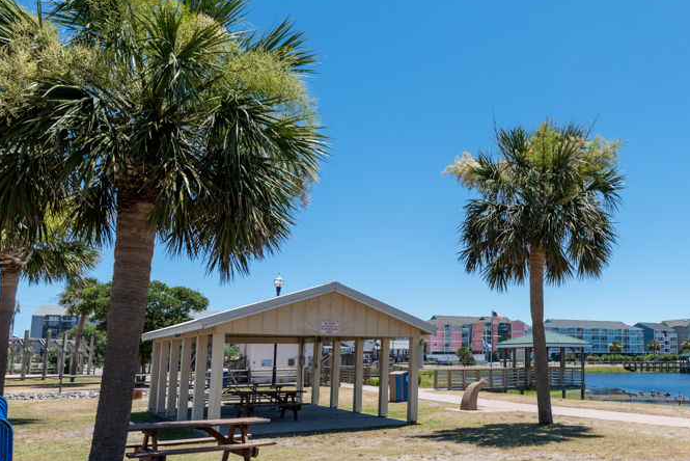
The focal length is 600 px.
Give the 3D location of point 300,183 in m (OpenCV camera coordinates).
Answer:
(-0.64, -0.67, 8.44)

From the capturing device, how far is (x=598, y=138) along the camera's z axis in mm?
14767

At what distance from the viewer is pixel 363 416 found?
17.3m

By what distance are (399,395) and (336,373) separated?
375 cm

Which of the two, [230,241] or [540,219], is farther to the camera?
[540,219]

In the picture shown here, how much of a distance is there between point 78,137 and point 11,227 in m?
1.75

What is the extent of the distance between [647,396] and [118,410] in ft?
127

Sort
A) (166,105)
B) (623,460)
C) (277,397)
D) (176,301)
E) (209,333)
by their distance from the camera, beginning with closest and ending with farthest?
(166,105)
(623,460)
(209,333)
(277,397)
(176,301)

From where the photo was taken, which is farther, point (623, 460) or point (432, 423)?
point (432, 423)

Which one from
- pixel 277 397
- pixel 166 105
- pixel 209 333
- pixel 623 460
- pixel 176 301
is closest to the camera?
pixel 166 105

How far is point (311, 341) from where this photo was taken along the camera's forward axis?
22.2 m

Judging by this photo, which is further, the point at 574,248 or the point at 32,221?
the point at 574,248

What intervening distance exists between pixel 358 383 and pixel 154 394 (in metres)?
7.01

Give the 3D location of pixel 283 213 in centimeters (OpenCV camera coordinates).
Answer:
(-87, -24, 842)

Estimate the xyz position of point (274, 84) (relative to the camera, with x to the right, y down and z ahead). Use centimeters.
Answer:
(-90, -185, 748)

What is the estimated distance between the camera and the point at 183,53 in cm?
705

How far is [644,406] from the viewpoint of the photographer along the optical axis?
20.4 meters

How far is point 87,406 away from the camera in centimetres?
2060

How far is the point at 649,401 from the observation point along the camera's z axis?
3236 cm

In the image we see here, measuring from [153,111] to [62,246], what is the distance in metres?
12.2

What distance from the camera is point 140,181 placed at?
24.7 ft

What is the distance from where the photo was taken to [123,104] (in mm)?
7197

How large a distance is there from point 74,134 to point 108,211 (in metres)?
1.66
